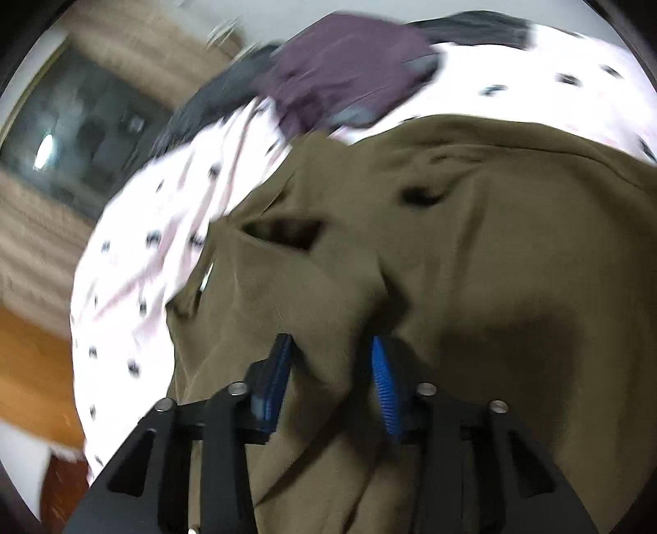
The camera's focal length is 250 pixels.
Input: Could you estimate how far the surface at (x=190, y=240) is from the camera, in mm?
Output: That's 398mm.
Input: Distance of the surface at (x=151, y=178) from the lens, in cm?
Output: I'd say 40.4cm.
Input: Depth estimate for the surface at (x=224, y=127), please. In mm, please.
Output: 405mm from the camera.
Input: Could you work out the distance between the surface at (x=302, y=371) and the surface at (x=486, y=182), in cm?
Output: ~14.7cm
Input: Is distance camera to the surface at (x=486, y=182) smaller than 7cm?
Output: No.
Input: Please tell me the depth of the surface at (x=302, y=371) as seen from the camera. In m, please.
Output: It's 0.115m away.
